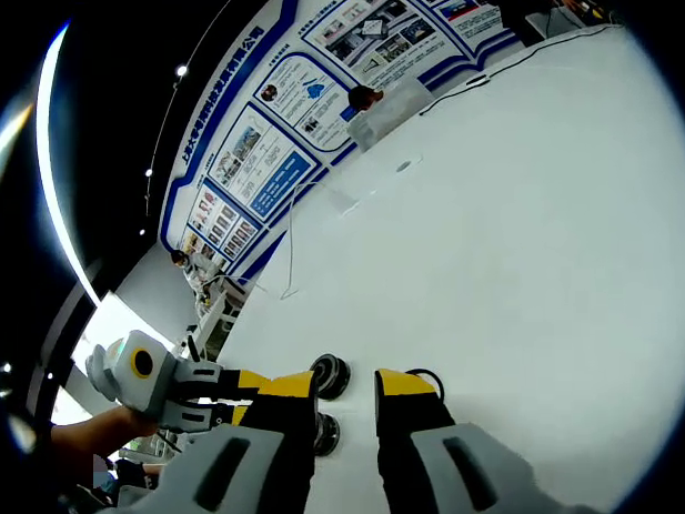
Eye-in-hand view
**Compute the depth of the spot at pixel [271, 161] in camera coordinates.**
That's 2.3 metres.

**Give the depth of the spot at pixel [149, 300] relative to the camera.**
About 3.1 metres.

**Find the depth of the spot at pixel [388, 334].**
It's 0.2 metres away.

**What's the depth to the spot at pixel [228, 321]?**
Somewhere near 1.9 metres.

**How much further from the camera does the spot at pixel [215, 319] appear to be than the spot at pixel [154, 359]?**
Around 1.6 metres deeper.

